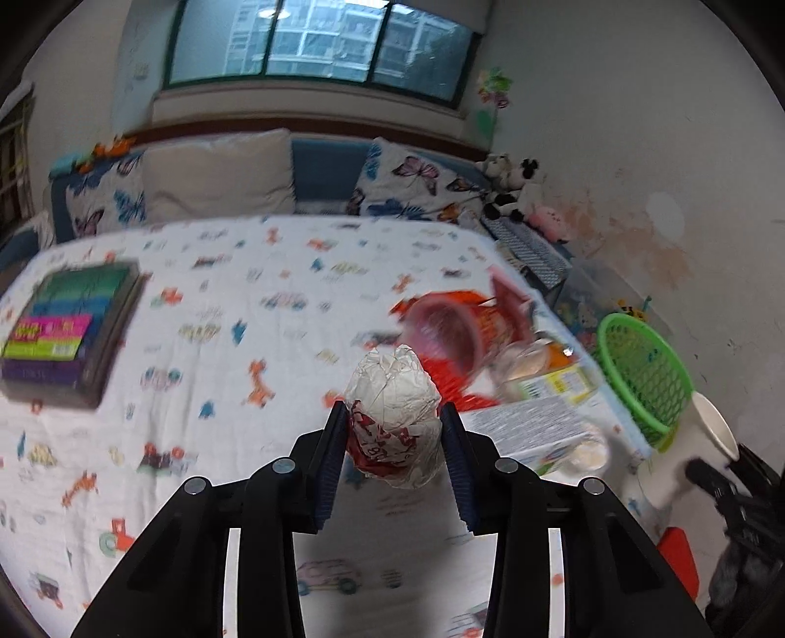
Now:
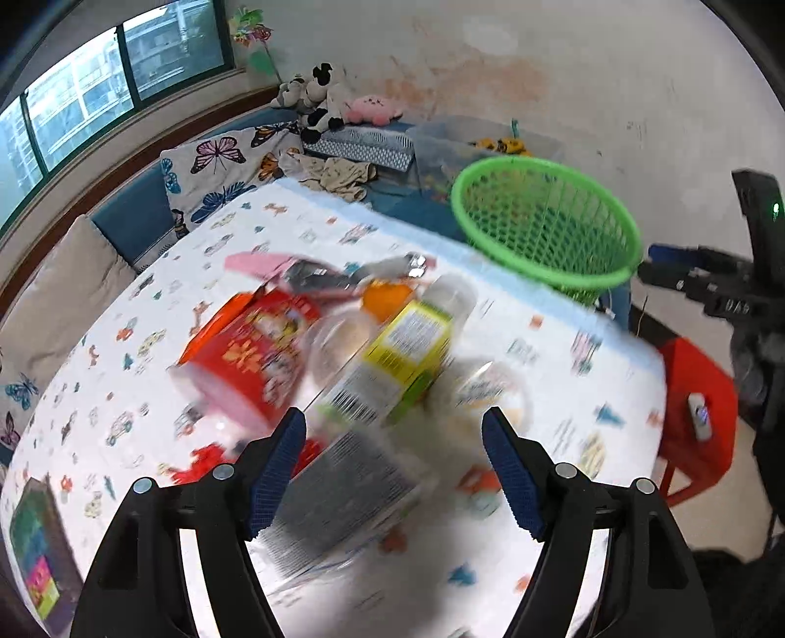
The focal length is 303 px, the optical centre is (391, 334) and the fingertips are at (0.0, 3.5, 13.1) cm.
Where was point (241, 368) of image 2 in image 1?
[482, 333]
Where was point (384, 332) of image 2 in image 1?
[557, 372]
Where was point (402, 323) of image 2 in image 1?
[567, 373]
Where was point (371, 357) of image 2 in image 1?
[551, 378]
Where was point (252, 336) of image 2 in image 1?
[491, 321]
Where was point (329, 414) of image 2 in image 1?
[520, 391]
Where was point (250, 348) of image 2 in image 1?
[489, 326]
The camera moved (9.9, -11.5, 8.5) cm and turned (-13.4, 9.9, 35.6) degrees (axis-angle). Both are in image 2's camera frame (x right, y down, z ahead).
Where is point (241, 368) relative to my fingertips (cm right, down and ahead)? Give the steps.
Match in image 1: (482, 333)
Lens distortion: too large to triangulate
Depth: about 17.0 cm
Right of the camera: about -9.3 cm
Down from the camera: about 2.1 cm
From the fingertips = (right, down, depth) - fingertips = (-9.3, 2.1, 17.0) - (0.0, 3.5, 13.1) = (-9.3, -1.4, 3.9) cm
Between the fingers? no
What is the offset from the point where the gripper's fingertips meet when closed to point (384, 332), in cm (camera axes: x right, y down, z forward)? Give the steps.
Match in image 1: (557, 372)
Lens distortion: too large to triangulate
Depth: about 20.0 cm
Right of the camera = (x - centre x) * depth / focal length = (384 - 391) * 20.0 / 303 = -0.5 cm
Down from the camera = (y - centre y) * depth / focal length = (332 - 334) * 20.0 / 303 = -0.1 cm
From the fingertips = (right, down, depth) - fingertips = (-0.5, -0.1, 20.0) - (0.0, 3.5, 13.1) = (-0.5, -3.6, 6.9) cm
Between the fingers? no
